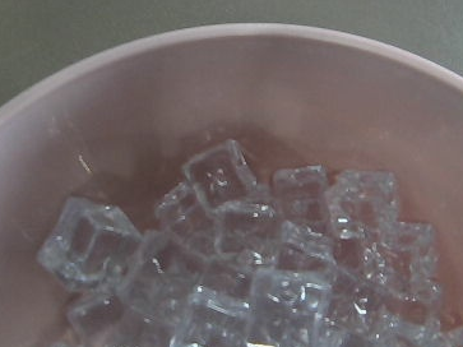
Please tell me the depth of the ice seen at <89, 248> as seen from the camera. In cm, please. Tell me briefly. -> Estimated at 19.5 cm.
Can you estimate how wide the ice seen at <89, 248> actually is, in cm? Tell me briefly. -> Approximately 2.7 cm.
